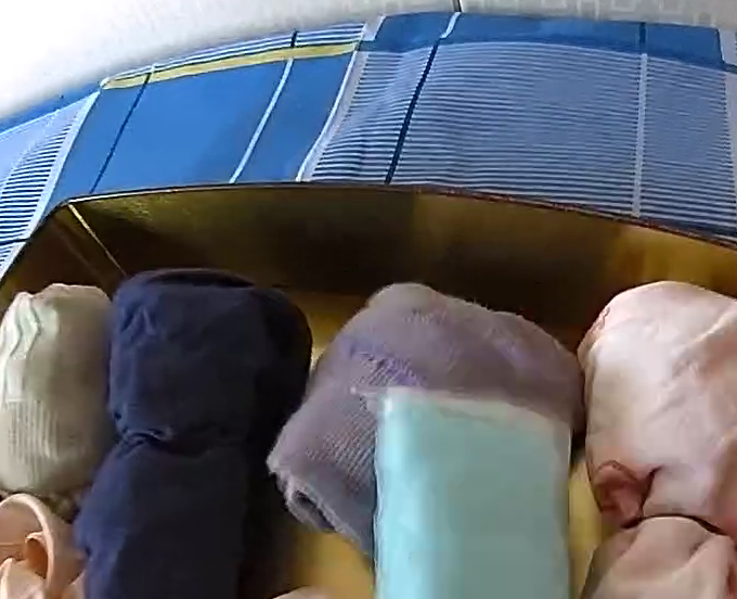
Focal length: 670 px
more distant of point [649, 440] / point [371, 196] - Point [371, 196].
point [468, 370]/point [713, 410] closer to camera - Point [713, 410].
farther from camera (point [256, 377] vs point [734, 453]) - Point [256, 377].
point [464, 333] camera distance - 176 mm.
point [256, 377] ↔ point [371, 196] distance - 65 mm.
